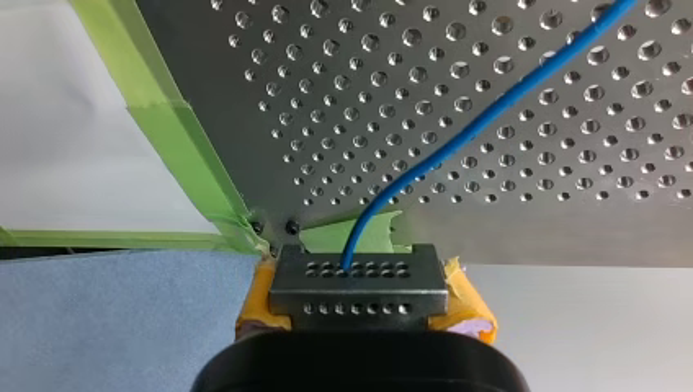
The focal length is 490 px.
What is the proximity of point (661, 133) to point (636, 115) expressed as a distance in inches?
0.71

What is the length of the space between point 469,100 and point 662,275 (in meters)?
0.19

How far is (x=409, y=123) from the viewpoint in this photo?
0.28 meters

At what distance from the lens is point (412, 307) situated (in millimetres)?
109

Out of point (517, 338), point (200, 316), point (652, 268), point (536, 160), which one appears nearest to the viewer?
point (536, 160)

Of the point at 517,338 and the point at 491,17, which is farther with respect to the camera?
the point at 517,338

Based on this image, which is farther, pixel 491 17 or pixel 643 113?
pixel 643 113

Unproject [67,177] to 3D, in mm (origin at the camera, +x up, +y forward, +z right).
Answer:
(26, 387, -220)

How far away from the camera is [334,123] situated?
0.29m

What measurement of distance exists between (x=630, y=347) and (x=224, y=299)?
0.36 metres

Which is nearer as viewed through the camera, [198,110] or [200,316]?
[198,110]

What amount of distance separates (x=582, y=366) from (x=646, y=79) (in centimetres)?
30.1

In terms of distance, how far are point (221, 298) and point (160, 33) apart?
28.7 cm

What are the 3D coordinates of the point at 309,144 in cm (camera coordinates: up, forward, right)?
(4.0, 30.3, -2.4)

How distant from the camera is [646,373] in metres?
0.43

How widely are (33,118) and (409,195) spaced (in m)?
0.27

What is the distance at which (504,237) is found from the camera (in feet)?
1.09

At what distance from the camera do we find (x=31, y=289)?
0.49 meters

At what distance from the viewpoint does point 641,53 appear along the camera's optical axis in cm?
22.1

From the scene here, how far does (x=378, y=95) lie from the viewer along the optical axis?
26.5 cm

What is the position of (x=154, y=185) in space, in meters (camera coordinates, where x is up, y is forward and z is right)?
(0.018, 0.372, -0.146)

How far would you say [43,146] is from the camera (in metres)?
0.36

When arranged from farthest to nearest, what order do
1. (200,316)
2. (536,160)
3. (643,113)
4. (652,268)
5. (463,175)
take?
(200,316) > (652,268) > (463,175) > (536,160) > (643,113)
